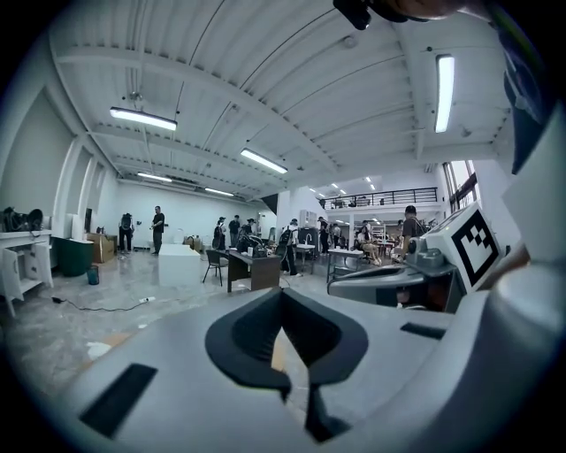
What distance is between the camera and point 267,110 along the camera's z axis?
160.4 cm

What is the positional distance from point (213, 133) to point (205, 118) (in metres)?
0.416

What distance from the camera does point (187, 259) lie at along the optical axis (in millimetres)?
2083

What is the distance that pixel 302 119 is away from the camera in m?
1.850

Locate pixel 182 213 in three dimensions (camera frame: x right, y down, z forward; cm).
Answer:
(-377.4, -40.6, 442.2)

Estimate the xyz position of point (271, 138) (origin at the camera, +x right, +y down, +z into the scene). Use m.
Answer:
(-0.210, -1.702, 2.381)

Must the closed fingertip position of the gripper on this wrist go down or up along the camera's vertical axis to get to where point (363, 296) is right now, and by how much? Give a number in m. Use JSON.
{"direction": "down", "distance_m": 0.020}

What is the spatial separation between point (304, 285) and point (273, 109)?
10.840ft

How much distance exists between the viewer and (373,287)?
0.109 metres

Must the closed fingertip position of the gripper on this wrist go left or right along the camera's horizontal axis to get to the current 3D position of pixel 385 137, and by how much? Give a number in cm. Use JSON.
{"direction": "right", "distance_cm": 191.5}

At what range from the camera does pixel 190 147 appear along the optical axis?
246.5 cm

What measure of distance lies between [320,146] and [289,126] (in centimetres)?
89.8

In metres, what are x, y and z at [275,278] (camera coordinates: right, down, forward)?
(-0.089, 0.769, 1.825)

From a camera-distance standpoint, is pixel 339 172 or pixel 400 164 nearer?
pixel 400 164

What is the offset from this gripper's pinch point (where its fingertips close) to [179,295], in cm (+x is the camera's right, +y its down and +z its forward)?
(-159.4, 105.7, 151.4)

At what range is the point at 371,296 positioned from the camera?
108mm

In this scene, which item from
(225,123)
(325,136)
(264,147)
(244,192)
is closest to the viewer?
(225,123)

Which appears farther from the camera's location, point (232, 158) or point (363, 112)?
point (232, 158)

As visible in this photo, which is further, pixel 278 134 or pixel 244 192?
pixel 244 192

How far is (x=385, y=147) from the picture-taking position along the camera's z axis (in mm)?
2133

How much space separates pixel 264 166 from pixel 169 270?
11.008 ft

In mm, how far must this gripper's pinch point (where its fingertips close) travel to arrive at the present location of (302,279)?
3336

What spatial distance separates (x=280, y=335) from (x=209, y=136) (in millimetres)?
3468

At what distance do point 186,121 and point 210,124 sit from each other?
1.543 feet

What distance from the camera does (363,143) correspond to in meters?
2.201

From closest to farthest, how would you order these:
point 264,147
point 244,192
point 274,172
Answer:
point 264,147 → point 274,172 → point 244,192

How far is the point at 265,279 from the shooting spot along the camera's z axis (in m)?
1.712
